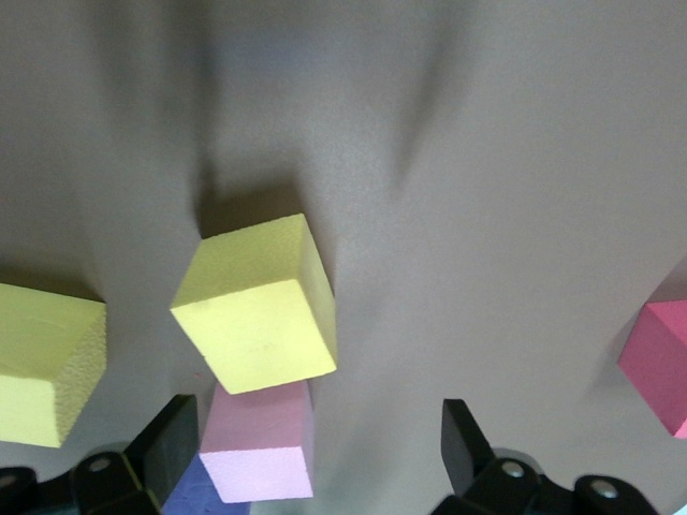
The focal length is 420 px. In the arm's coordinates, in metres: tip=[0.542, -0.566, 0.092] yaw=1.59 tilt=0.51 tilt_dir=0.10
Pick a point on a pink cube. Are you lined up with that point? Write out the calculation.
Pink cube: pixel (261, 446)
Spot straight below the gripper: (320, 341)
Gap right in the picture ≈ -0.039 m
Gap up in the picture ≈ -0.080 m
Picture right, in the arm's axes = (cos(yaw), sin(yaw)) = (cos(1.59), sin(1.59)) = (-0.019, 1.000)
Picture up, in the arm's axes = (-sin(yaw), cos(yaw)) = (-1.000, -0.019)
Move = gap right × picture right + gap up × picture up = -0.039 × (-0.019, 1.000) + (-0.080) × (-1.000, -0.019) = (0.081, -0.037) m
New position = tip + move = (0.542, -0.566) + (0.081, -0.037) = (0.623, -0.603) m
Distance to move = √(0.081² + (-0.037)²) = 0.089 m
Lined up (within 0.02 m)? 0.089 ≥ 0.02, so no
